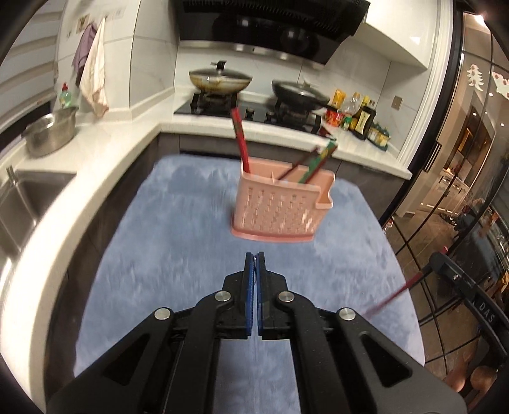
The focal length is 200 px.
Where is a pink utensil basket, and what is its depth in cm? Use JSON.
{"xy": [287, 210], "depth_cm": 35.5}
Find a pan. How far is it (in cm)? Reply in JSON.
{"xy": [218, 79], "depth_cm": 71.5}
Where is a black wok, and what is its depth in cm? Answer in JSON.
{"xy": [301, 96], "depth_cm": 80.5}
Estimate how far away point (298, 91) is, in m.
0.791
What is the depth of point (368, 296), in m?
0.337
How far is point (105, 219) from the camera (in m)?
0.384
